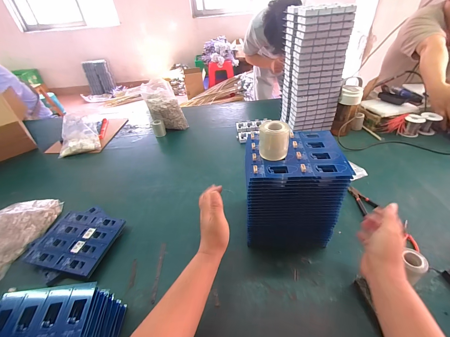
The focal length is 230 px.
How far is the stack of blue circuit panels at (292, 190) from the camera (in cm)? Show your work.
Endpoints: (297, 131), (297, 249)
Physical size: about 28.2 cm
Size in the image = 249 - 131 = 118 px
Depth = focal length * physical size / size in the image = 230 * 28.2 / 118 = 55.0 cm
